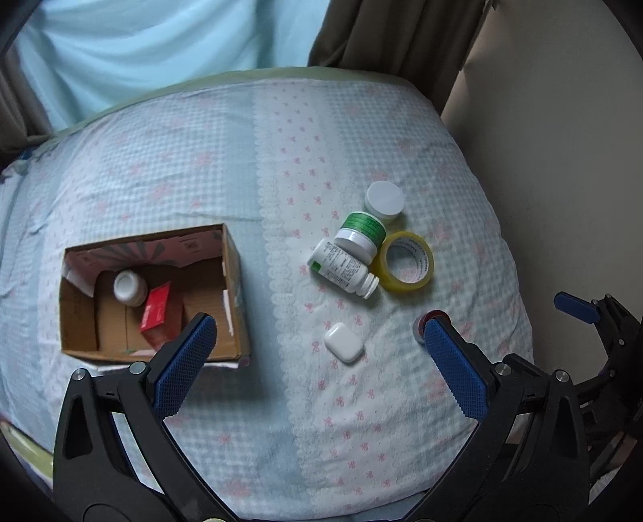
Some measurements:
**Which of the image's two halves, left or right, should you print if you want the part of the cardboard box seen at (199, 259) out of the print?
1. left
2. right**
2

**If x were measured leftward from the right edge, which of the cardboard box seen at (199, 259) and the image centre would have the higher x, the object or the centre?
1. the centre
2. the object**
2

